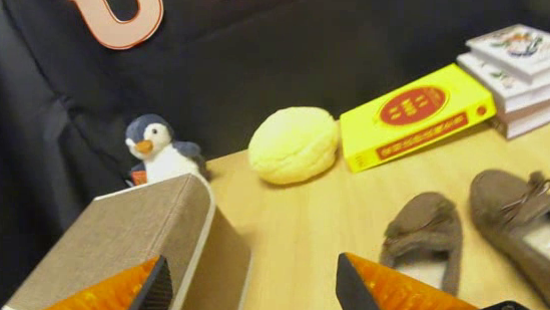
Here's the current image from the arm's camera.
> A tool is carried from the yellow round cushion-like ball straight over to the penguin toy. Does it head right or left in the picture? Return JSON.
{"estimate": "left"}
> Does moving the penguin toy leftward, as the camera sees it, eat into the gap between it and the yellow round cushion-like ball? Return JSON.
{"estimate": "no"}
